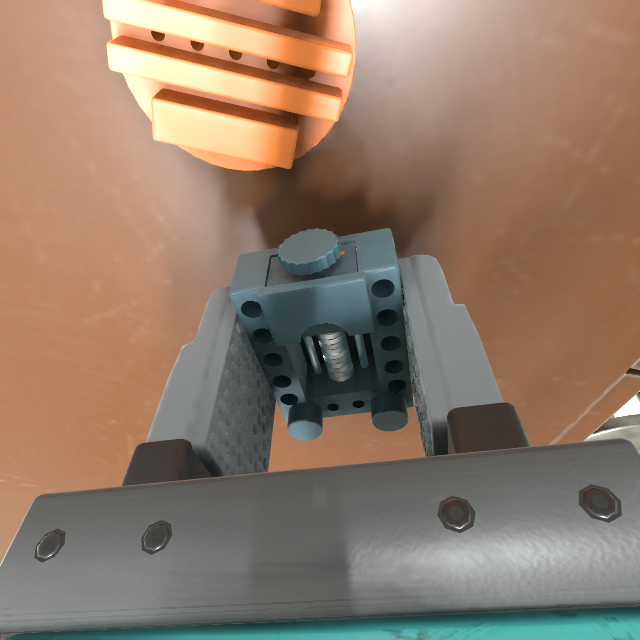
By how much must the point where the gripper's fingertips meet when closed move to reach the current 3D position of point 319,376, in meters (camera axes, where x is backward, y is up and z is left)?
(-0.007, -0.018, 0.004)

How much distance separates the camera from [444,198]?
0.508ft

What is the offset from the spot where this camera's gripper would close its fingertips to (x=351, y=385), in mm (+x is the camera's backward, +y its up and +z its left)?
(-2, -20, -6)

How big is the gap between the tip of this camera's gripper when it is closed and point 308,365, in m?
0.020

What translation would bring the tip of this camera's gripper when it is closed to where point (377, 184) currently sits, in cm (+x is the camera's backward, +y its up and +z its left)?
(-2.0, 4.8, -1.7)

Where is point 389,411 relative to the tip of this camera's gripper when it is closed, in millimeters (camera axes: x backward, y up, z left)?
(6, -26, -17)

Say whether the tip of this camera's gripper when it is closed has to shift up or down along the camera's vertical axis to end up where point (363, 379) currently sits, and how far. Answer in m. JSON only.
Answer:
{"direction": "down", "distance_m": 0.018}

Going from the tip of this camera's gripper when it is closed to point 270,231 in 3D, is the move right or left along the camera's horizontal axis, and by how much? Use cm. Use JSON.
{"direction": "left", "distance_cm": 2.2}

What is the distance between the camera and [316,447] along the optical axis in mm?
264

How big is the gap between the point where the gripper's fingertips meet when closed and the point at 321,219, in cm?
4.8

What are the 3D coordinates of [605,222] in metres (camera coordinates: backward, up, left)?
(-0.161, 0.036, -0.105)

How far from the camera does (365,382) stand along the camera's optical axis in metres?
0.133

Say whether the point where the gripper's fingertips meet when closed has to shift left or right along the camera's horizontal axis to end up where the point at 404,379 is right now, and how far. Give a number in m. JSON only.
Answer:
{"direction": "right", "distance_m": 0.021}

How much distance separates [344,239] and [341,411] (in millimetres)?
55

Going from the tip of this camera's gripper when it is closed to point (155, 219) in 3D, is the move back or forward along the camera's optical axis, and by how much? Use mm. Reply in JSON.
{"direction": "forward", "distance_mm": 30}

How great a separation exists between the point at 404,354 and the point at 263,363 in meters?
0.040

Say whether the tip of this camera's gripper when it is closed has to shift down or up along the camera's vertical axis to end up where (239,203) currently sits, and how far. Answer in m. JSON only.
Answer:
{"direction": "up", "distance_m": 0.042}

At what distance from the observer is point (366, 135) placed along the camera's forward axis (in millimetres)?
141

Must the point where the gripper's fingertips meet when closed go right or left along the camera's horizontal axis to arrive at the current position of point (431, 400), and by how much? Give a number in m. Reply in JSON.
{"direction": "right", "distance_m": 0.017}

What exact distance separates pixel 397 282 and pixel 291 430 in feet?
0.191
